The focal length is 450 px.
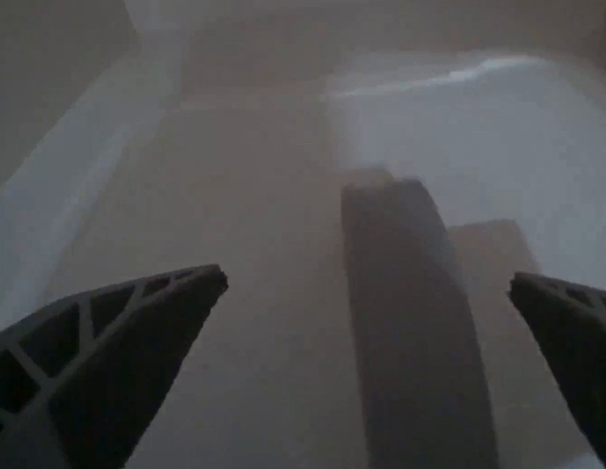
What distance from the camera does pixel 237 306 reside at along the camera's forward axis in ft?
0.54

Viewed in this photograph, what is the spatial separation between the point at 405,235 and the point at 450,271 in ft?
0.08

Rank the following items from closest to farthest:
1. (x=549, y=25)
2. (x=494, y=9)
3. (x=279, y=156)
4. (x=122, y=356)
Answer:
(x=122, y=356) < (x=279, y=156) < (x=549, y=25) < (x=494, y=9)

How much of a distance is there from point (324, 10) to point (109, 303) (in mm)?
414

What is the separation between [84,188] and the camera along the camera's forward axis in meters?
0.24

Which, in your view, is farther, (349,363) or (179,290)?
(349,363)

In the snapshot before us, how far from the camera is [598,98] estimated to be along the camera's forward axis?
21.0cm

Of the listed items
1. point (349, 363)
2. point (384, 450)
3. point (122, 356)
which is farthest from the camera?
point (349, 363)

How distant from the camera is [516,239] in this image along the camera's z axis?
15.6cm

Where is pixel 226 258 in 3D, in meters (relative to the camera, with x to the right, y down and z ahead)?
(-0.030, 0.010, 0.182)

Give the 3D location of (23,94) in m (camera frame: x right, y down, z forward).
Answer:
(-0.199, -0.093, 0.300)

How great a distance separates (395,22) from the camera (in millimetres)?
361

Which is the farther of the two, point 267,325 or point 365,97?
point 365,97

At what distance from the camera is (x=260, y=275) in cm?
17.1

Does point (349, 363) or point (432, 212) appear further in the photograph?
point (432, 212)

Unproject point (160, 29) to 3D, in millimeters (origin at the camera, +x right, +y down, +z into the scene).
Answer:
(-160, -218, 461)

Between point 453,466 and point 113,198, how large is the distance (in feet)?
0.64

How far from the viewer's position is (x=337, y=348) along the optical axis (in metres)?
0.14

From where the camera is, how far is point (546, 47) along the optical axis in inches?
11.02

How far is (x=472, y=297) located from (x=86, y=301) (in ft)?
0.36

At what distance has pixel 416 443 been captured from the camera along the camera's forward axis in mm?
115

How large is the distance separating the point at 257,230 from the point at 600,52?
0.27 metres

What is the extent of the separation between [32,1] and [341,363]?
0.34 m
